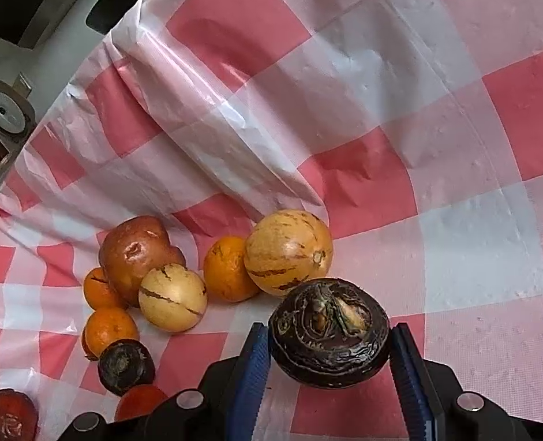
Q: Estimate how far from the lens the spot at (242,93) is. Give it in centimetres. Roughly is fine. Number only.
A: 17
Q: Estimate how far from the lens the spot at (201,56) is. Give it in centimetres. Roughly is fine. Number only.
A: 16
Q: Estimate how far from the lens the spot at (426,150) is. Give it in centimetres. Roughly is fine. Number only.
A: 16
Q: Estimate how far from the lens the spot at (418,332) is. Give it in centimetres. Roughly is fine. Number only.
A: 13
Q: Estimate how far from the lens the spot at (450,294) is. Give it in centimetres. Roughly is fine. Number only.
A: 14
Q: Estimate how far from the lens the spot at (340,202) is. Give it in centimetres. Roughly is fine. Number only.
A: 21
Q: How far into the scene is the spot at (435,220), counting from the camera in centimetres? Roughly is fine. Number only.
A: 16
